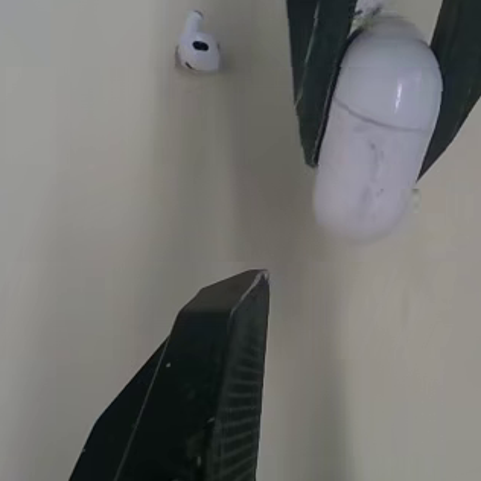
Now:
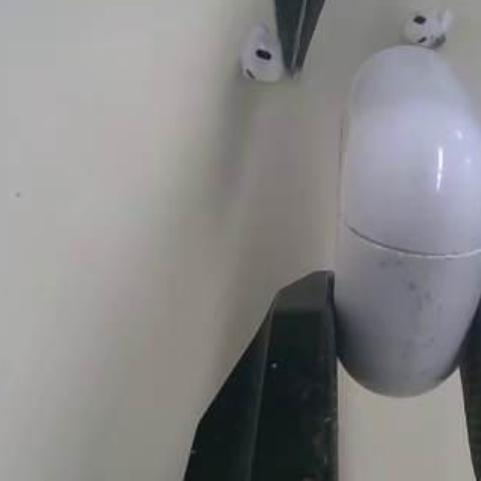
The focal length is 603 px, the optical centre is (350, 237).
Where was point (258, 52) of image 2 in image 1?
[194, 44]
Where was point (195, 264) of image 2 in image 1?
[153, 251]
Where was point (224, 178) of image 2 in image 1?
[173, 167]
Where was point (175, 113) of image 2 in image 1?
[120, 105]
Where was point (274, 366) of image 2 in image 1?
on the gripper
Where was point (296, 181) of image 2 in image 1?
[241, 166]
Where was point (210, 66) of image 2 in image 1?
[150, 55]
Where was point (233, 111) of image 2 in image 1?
[176, 100]
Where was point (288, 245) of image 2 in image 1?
[238, 228]
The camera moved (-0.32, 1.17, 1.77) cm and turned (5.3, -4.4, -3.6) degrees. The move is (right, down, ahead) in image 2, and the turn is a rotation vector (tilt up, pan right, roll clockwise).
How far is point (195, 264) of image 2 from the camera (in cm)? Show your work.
Same point in image 1: (153, 251)
Lens distortion: small
With the camera's turn undone = (153, 251) rotated by (-5.3, 4.4, 3.6) degrees = (200, 295)
Shift in y = 295 - 264 = 31 px
Pixels from centre = 295 - 237 = 58 px
Depth = (focal length * move down - pixels from centre * move ahead) / shift = (603 * 1.17 - 58 * 1.77) / 31 = (705.51 - 102.66) / 31 = 602.85 / 31 = 19.4 cm
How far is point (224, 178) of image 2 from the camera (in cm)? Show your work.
Same point in image 1: (173, 167)
Lens distortion: small
With the camera's turn undone = (173, 167) rotated by (-5.3, 4.4, 3.6) degrees = (226, 215)
Shift in y = 215 - 178 = 37 px
Pixels from centre = 215 - 237 = -22 px
Depth = (focal length * move down - pixels from centre * move ahead) / shift = (603 * 1.17 - (-22) * 1.77) / 37 = (705.51 - (-38.94)) / 37 = 744.45 / 37 = 20.1 cm
